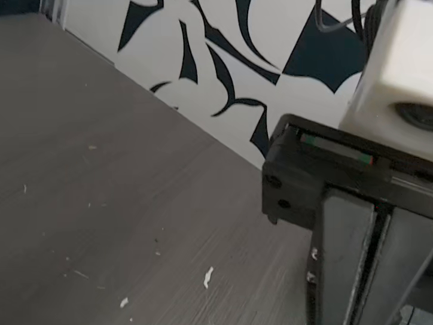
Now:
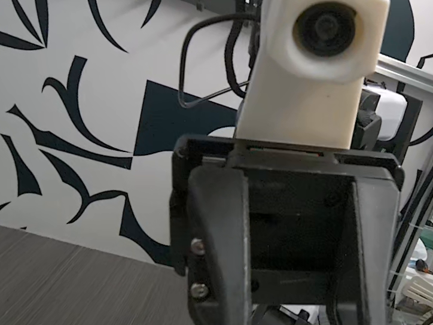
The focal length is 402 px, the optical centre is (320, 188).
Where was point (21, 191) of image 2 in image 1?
[182, 75]
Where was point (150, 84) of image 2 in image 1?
[316, 9]
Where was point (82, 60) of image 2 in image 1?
out of view
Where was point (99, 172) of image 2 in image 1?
[249, 79]
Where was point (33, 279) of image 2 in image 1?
[178, 158]
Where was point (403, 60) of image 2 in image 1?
out of view
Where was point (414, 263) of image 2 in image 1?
out of view
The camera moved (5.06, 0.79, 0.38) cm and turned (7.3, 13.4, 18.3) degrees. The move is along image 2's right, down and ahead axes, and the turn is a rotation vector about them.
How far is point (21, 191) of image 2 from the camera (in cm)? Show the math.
In image 1: (182, 75)
Lens distortion: small, but non-square pixels can throw off triangulation
Depth ~ 74.0 cm
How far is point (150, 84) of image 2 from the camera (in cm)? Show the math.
In image 1: (316, 9)
Lens distortion: small, but non-square pixels can throw off triangulation
Depth ~ 69.9 cm
